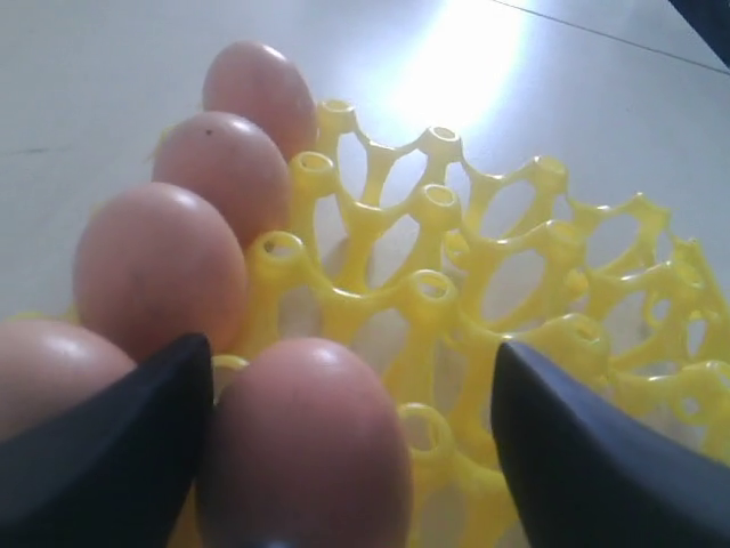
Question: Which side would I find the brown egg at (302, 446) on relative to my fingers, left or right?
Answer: The brown egg at (302, 446)? left.

